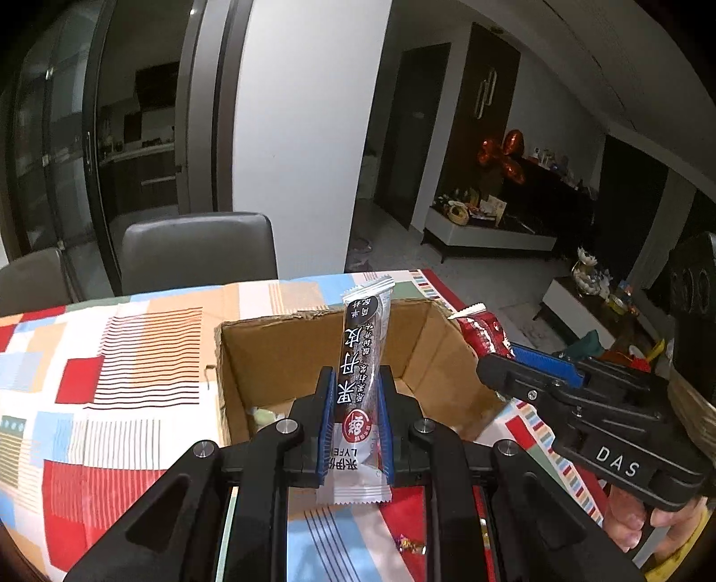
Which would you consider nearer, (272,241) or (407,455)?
(407,455)

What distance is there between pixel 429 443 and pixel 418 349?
0.921 feet

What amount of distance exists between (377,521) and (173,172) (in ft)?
10.948

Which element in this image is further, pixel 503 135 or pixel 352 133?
pixel 503 135

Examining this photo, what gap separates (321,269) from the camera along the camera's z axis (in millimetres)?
1506

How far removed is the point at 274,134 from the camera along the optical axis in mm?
966

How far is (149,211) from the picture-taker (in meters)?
2.372

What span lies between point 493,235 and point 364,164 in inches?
70.95

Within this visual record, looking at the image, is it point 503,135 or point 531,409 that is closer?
point 531,409

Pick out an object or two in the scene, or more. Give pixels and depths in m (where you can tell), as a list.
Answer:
- long dark snack stick (363, 358): 0.116 m
- tabletop (90, 358)

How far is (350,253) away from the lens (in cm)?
173.4

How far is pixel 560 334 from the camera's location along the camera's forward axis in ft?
5.782

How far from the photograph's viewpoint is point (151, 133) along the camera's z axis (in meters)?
2.130

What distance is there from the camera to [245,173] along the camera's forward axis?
1.028 meters

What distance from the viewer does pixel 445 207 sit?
2198mm

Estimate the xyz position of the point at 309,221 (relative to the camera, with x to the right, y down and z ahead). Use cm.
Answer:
(-22.1, -40.9, 130.0)

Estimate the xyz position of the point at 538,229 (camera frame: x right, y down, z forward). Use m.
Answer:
(2.205, -0.896, 2.683)

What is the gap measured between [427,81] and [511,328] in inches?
96.96
